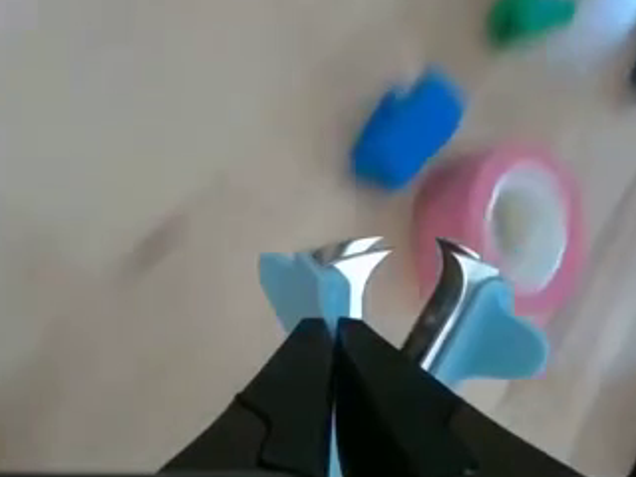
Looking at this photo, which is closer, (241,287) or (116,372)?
(116,372)

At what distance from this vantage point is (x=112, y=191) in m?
0.17

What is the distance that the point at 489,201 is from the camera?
0.23m

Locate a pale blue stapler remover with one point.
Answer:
[481, 342]

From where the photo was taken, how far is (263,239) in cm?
20.2

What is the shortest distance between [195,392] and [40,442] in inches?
1.75

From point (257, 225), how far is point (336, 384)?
0.388ft

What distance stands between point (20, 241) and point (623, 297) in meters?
0.28

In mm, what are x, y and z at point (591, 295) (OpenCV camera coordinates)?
(125, 26, 306)

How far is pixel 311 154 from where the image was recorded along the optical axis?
8.50 inches

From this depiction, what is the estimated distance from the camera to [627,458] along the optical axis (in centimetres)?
31.4

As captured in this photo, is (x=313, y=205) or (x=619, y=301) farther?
(x=619, y=301)

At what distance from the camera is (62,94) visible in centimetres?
16.7

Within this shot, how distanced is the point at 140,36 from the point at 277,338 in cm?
10.0

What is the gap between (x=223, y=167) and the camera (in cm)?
19.5

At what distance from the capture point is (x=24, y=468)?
6.11 inches

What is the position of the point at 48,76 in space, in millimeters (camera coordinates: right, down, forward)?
(-72, -43, 165)

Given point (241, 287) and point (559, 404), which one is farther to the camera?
point (559, 404)
